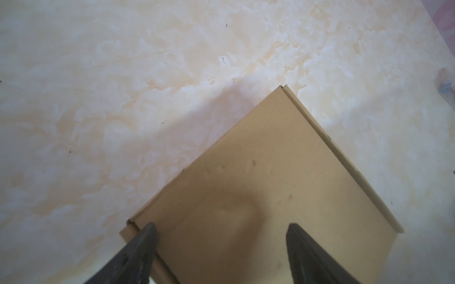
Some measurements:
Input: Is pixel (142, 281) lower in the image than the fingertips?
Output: Yes.
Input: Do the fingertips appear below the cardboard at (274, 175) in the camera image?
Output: Yes.
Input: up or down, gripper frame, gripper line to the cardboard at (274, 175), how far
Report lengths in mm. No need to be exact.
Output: To bring the jaws onto the cardboard vertically in the wrist view, the gripper should travel 13 mm up.
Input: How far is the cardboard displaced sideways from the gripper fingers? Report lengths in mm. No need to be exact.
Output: The side offset from the fingertips to the cardboard works out to 40 mm to the right.
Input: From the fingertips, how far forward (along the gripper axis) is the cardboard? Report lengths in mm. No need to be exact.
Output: For the fingertips to be even with the cardboard, the arm must advance 33 mm.
